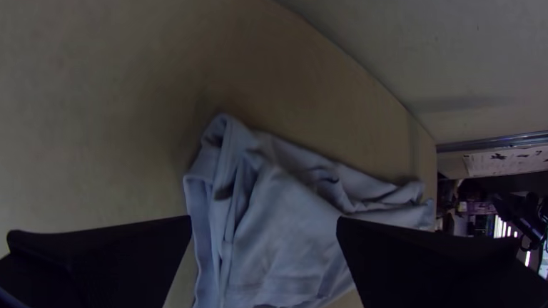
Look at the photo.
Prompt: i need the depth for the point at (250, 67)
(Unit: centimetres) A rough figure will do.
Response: 24

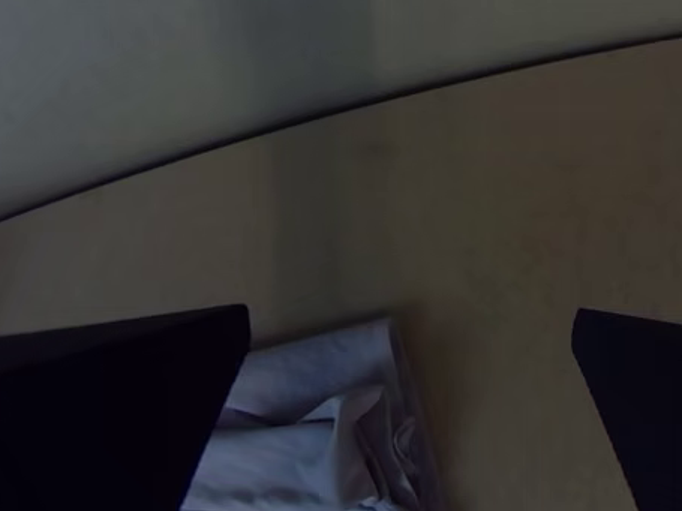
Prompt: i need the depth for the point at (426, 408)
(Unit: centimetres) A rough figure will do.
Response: 33

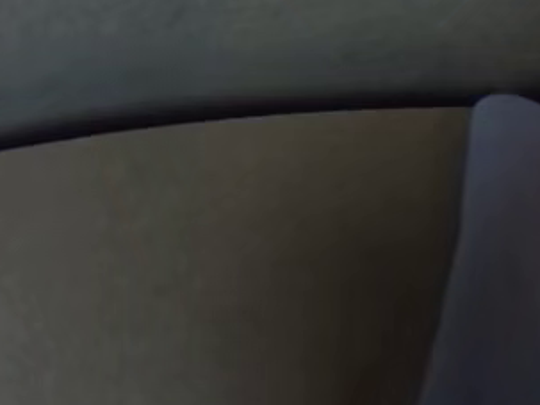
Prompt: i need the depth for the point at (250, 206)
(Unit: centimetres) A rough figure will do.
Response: 14

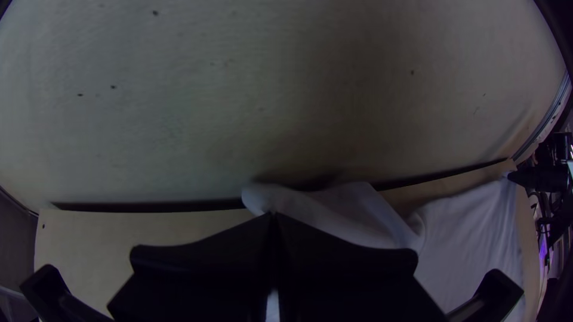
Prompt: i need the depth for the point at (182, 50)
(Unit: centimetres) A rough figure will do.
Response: 9

